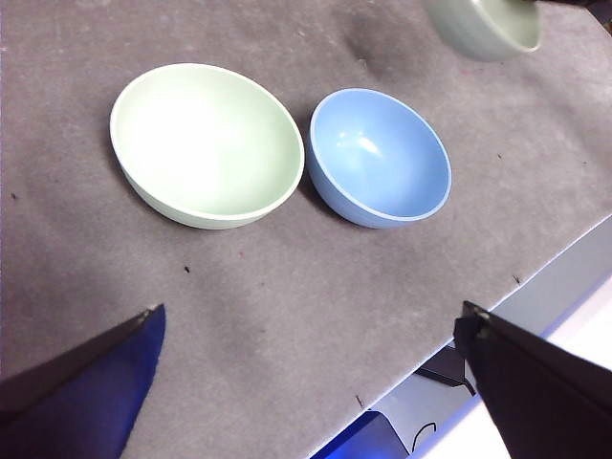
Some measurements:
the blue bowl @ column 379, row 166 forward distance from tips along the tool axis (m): 0.310
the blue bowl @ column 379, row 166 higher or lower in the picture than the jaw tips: higher
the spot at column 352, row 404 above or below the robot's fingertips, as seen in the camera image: below
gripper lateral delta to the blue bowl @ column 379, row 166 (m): 0.065 to the right
